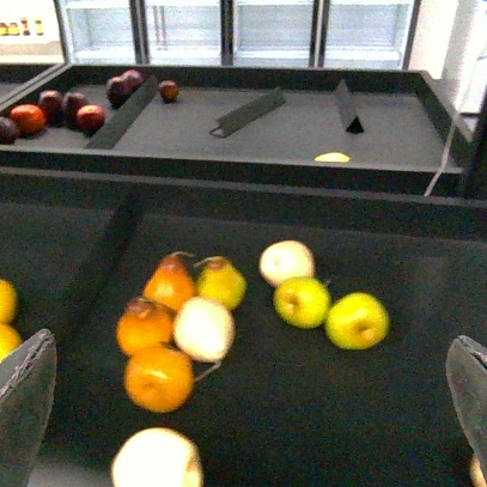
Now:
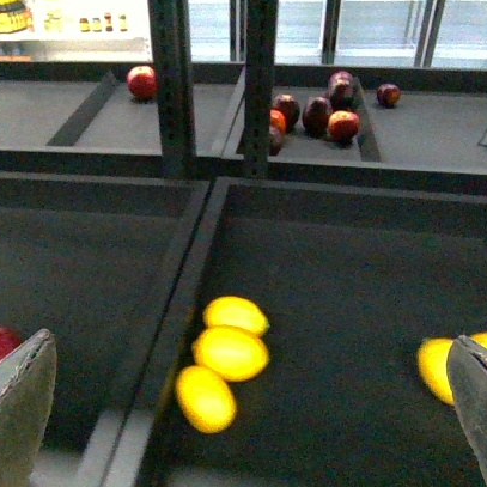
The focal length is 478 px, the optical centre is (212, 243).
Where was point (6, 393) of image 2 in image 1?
on the gripper
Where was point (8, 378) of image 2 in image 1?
on the gripper
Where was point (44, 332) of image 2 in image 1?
on the gripper
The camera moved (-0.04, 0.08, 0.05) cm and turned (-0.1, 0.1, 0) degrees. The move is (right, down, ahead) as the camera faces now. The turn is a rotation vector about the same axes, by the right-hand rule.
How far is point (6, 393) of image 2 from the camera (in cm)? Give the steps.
Match in image 1: it moves with the camera, so can't triangulate
Depth by eye ~ 7.8 cm
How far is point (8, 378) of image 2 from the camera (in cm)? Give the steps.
Match in image 1: it moves with the camera, so can't triangulate
Depth by eye ~ 8.0 cm
